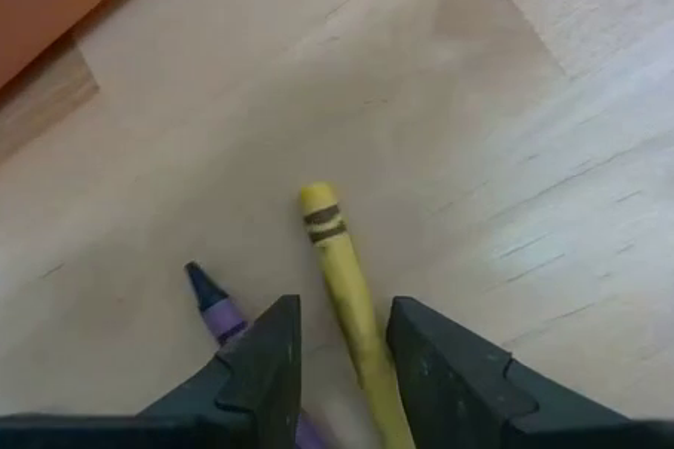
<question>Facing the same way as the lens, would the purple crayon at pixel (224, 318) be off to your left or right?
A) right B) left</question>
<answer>B</answer>
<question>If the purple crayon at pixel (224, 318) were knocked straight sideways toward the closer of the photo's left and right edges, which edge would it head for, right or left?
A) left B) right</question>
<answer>A</answer>
